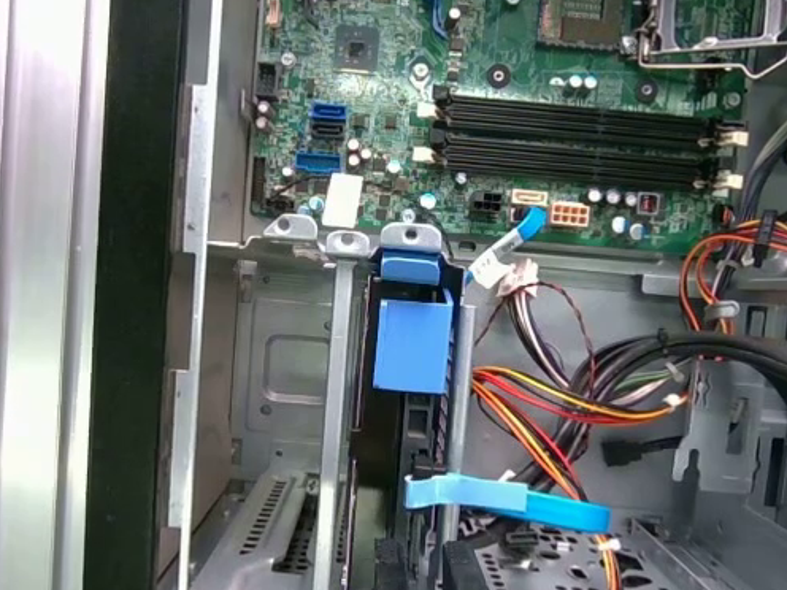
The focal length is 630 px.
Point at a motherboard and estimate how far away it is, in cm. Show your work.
Pixel: (467, 76)
Endpoints: (255, 78), (743, 101)
Size in the image = √((743 − 255)² + (101 − 78)²) = 489 px
Actual size ≈ 24.2 cm
Distance from the camera = focal length × actual size ÷ size in the image = 630 × 24.2 ÷ 489 = 31.2 cm
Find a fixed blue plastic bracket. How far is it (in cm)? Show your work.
Pixel: (513, 500)
Endpoints: (407, 488), (610, 515)
Size in the image = √((610 − 407)² + (515 − 488)²) = 205 px
Actual size ≈ 6.1 cm
Distance from the camera = focal length × actual size ÷ size in the image = 630 × 6.1 ÷ 205 = 18.7 cm
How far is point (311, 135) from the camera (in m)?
0.31
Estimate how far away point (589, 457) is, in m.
0.34
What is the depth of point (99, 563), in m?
0.17
